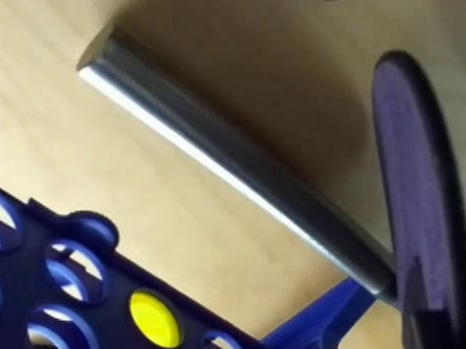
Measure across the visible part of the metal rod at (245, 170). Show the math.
True span ≈ 1.9 cm
Opposite edges: (233, 187), (263, 149)
Span in the image = √((263 − 233)² + (187 − 149)²) = 48 px
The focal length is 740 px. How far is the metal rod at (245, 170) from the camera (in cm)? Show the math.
Depth = focal length × true span / span in the image = 740 × 1.9 / 48 = 29.3 cm
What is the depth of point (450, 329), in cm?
15.5
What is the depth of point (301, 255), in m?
0.338
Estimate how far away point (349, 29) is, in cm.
26.8
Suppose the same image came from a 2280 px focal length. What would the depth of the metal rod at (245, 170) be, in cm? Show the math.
Depth = focal length × true span / span in the image = 2280 × 1.9 / 48 = 90.2 cm
